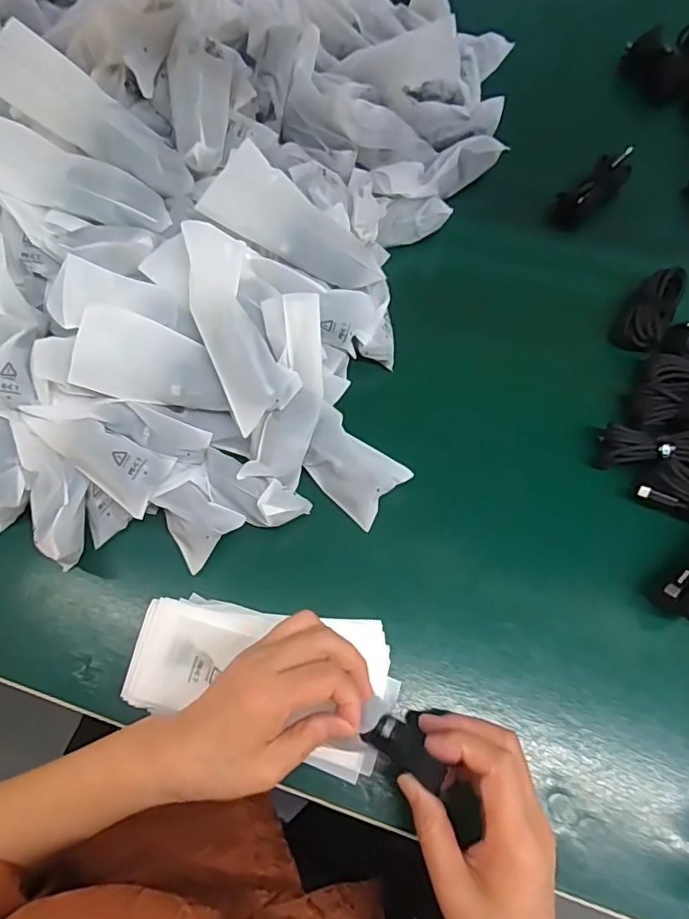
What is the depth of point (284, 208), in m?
0.43
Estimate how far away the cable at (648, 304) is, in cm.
46.4
